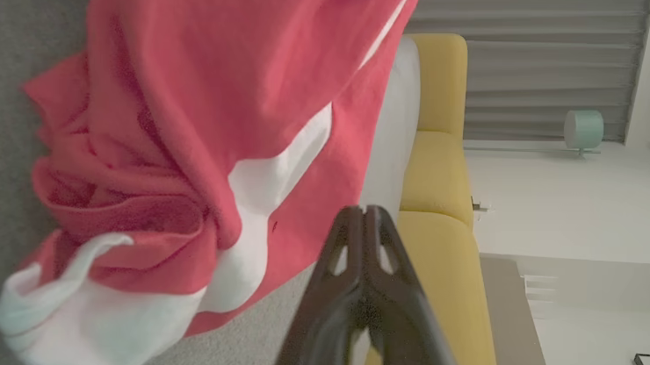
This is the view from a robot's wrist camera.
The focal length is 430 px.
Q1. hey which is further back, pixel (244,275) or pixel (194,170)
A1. pixel (244,275)

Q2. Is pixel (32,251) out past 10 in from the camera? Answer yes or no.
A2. no

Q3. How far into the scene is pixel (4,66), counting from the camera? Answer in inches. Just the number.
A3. 5.2

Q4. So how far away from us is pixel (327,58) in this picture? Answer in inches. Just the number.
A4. 5.4

